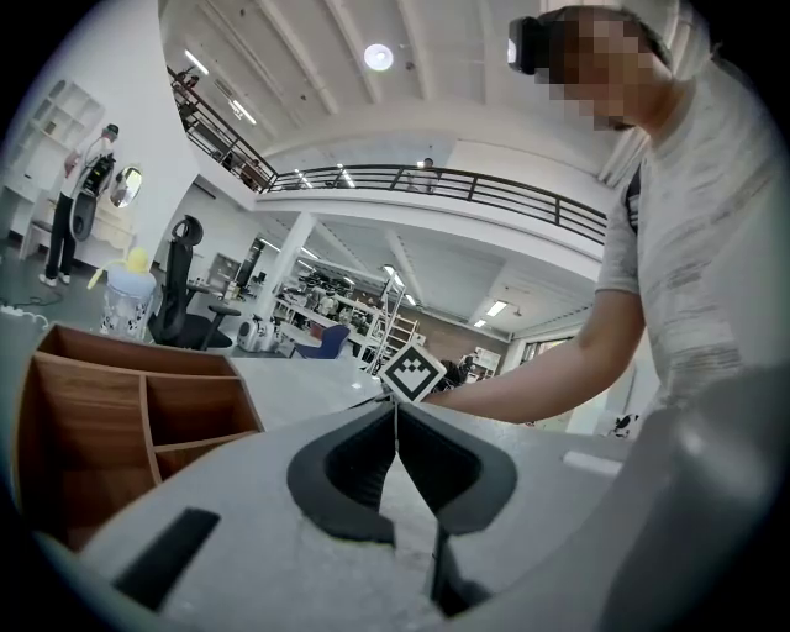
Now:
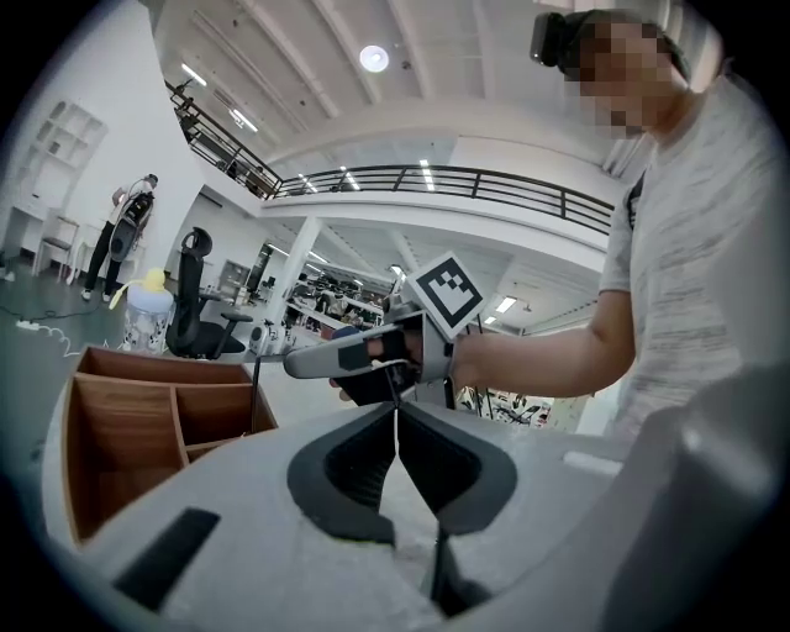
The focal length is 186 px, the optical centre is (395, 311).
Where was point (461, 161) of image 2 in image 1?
[458, 164]
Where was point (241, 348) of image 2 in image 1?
[228, 343]
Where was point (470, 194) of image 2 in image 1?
[466, 197]
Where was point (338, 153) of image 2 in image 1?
[336, 150]
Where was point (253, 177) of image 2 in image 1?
[249, 169]
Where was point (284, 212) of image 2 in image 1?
[278, 207]
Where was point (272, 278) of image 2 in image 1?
[262, 273]
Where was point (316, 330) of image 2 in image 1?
[306, 327]
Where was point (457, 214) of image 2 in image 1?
[452, 216]
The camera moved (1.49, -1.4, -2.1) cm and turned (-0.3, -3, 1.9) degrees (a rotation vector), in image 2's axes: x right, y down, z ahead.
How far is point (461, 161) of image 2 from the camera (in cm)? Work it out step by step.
Same point in image 1: (458, 164)
Lens distortion: too large to triangulate
Estimated depth ≈ 258.6 cm
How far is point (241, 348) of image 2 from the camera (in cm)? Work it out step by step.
Same point in image 1: (228, 343)
Lens distortion: too large to triangulate
Estimated depth ≈ 125.2 cm
